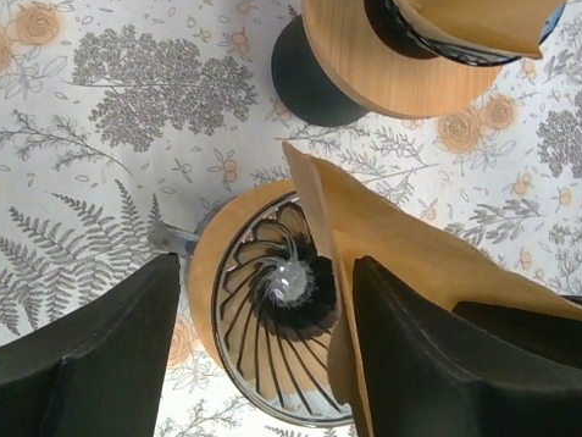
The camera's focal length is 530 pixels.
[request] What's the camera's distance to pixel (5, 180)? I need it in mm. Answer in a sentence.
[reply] The distance from the camera to pixel (5, 180) is 346 millimeters.
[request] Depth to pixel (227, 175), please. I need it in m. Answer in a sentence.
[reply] Along the camera's viewing axis, pixel (227, 175) is 0.387 meters out.
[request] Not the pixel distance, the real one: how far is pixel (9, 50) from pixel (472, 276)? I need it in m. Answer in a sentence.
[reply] Pixel (472, 276) lies at a distance from pixel (9, 50) of about 0.340 meters.
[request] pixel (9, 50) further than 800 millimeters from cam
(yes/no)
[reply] No
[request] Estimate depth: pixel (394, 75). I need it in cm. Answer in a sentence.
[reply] In this image, the depth of pixel (394, 75) is roughly 26.5 centimeters.
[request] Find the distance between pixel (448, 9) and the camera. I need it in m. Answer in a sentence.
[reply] Pixel (448, 9) appears at a camera distance of 0.264 meters.
